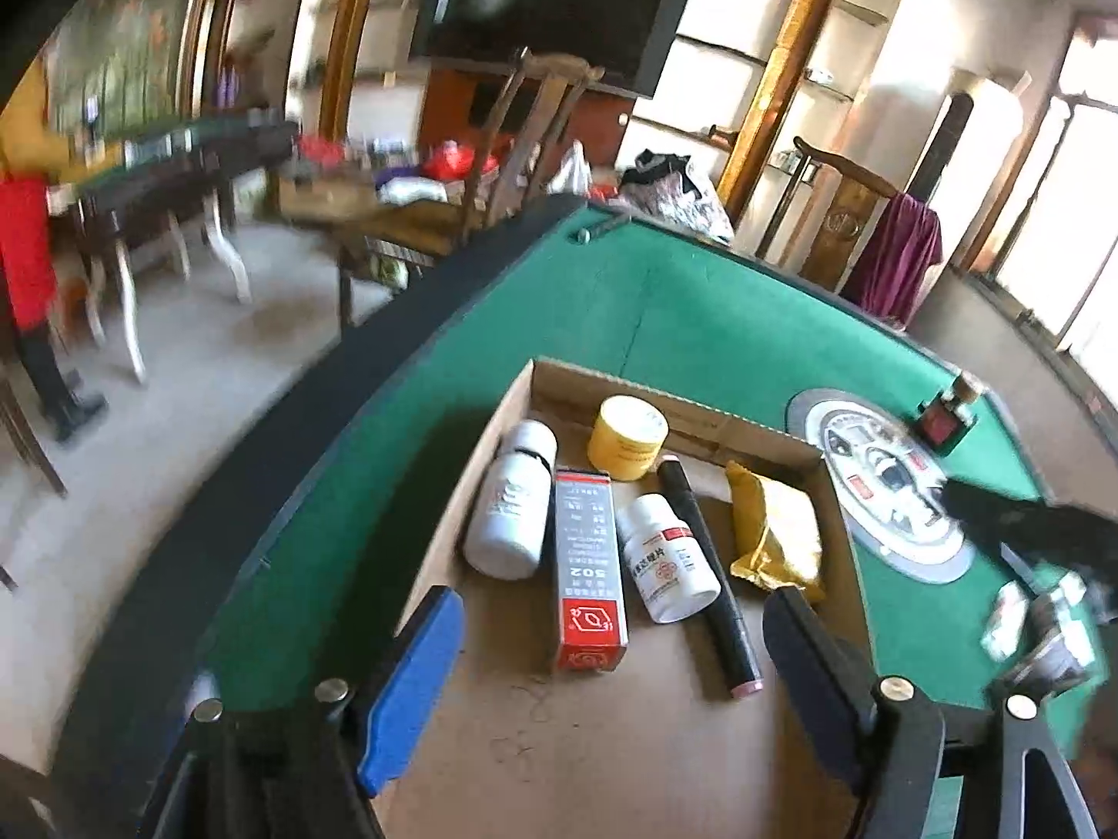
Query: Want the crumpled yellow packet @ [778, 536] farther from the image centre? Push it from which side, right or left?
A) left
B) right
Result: A
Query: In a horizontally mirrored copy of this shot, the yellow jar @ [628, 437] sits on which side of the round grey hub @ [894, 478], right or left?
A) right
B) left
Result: A
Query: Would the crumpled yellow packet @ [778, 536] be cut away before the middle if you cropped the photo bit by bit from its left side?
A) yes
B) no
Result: B
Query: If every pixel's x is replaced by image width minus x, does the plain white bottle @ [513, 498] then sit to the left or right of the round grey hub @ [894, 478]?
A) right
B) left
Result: A
